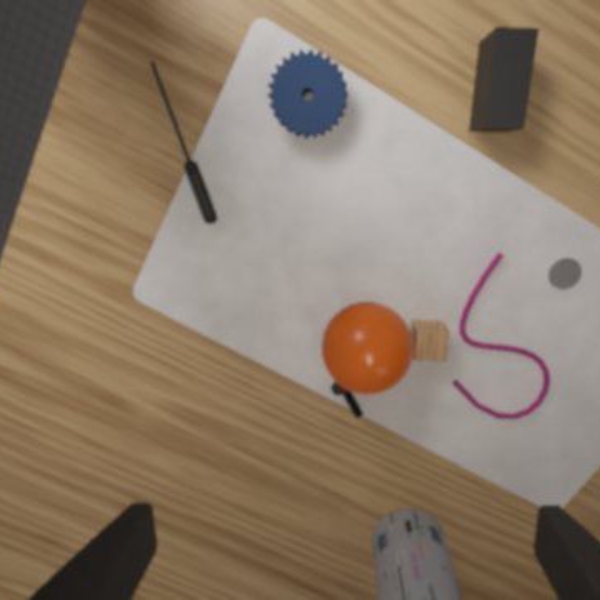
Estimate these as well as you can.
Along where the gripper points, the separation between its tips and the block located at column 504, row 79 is 0.21 m.
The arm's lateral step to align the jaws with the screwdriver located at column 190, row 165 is 0.11 m to the left.
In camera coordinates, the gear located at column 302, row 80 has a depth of 0.28 m.
